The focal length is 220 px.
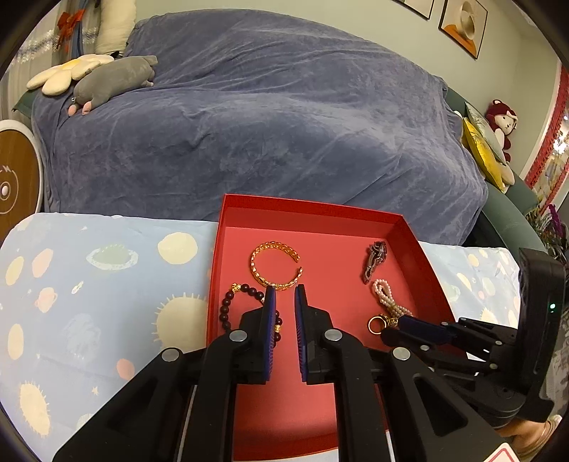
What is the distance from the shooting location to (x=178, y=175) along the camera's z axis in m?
0.64

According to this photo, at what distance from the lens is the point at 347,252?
10.90 inches

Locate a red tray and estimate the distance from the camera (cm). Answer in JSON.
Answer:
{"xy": [309, 208], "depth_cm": 25.7}

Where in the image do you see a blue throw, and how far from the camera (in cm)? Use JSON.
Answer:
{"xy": [267, 124], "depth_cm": 60.1}

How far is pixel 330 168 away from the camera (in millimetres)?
677

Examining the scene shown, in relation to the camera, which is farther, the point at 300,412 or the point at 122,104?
the point at 122,104

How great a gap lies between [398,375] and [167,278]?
0.21 metres

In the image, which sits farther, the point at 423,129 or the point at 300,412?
the point at 423,129

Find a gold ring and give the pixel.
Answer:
(392, 321)

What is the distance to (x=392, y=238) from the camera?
0.973 ft

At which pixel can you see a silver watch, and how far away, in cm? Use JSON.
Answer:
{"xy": [375, 261], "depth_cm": 26.4}

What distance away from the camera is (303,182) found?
692 millimetres

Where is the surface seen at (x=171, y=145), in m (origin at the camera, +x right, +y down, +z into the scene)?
(-0.356, -0.291, 0.578)

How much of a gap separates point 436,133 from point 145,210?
1.46 metres

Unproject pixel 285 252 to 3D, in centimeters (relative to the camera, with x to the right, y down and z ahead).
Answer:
(-0.1, 1.6, 25.5)

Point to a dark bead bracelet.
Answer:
(225, 309)

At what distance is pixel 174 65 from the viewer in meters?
0.75

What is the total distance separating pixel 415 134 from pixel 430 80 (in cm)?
67.6

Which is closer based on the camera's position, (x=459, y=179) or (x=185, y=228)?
(x=185, y=228)

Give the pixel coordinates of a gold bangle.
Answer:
[276, 267]

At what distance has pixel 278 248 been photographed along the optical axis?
25.6cm

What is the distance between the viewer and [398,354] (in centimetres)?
6.3

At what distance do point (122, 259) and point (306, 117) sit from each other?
2.171 feet
